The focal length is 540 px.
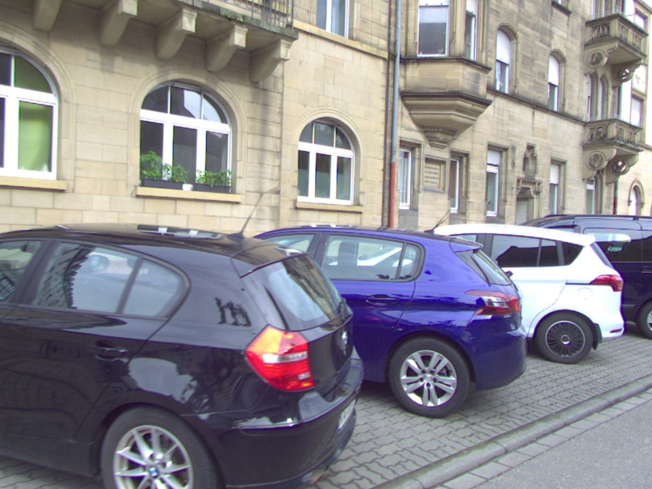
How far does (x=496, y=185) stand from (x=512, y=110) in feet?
7.51

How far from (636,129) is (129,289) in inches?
949

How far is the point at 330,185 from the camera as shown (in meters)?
12.7

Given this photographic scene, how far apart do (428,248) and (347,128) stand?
28.5 feet

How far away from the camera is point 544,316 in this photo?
6.99m

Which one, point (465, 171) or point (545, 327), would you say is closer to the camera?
point (545, 327)

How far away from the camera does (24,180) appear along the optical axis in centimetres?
728

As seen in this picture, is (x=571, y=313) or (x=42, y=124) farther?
(x=42, y=124)

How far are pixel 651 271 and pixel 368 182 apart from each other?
609 cm

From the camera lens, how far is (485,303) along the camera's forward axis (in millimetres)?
4495

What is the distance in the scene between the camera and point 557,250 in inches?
275

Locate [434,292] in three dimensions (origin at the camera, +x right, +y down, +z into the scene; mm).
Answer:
(862, 374, 4555)

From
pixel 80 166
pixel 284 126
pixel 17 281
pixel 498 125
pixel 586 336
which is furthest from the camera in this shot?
pixel 498 125

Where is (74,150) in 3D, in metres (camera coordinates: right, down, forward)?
(-3.87, -1.40, 7.83)

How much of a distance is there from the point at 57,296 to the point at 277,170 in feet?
26.4

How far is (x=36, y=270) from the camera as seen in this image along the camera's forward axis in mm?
2825

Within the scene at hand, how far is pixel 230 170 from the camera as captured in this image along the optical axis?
9968 millimetres

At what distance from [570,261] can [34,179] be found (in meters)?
7.24

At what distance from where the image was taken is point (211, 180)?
975 centimetres

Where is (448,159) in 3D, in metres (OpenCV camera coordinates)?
(3.35, -2.29, 15.67)

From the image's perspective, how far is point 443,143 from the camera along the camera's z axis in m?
15.3

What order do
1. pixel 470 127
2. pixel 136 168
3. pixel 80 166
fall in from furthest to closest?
pixel 470 127 → pixel 136 168 → pixel 80 166

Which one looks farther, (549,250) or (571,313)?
(549,250)
